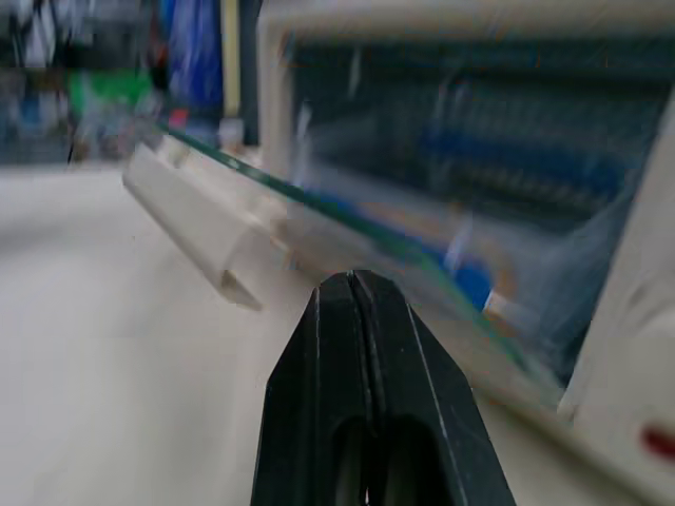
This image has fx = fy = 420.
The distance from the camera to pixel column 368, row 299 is 0.075 m.
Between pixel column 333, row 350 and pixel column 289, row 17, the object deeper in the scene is pixel column 289, row 17.
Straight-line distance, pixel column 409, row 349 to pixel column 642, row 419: 0.148 m.
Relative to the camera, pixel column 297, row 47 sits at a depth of 0.282 m.
